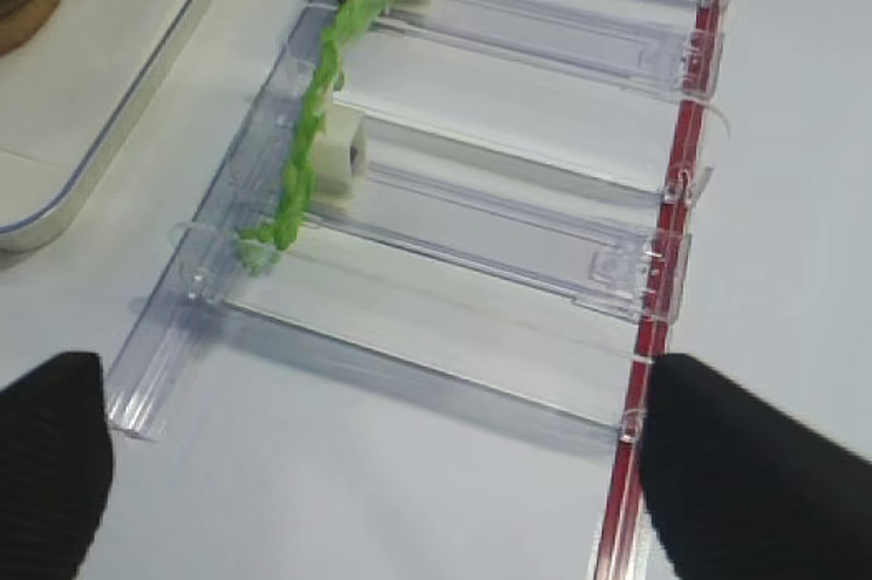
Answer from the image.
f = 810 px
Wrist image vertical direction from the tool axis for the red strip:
down
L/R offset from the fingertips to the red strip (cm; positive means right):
+8
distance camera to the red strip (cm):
26
